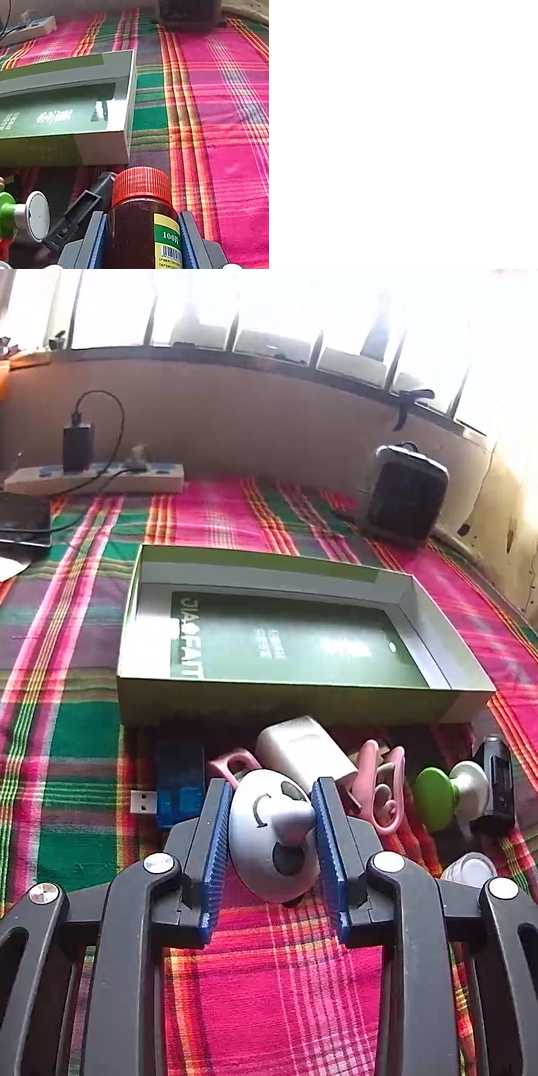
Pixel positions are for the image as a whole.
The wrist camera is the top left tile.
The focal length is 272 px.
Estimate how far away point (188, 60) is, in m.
0.344
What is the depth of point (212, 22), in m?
0.415
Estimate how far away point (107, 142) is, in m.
0.204
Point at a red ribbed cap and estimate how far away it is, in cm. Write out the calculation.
Position in the image: (141, 184)
Opposite edges: (112, 187), (170, 184)
Span in pixels = √((170 - 112)² + (187 - 184)²) = 58 px
Real span ≈ 2.5 cm
Distance from the camera = focal length · real span / span in pixels = 272 · 2.5 / 58 = 11.7 cm
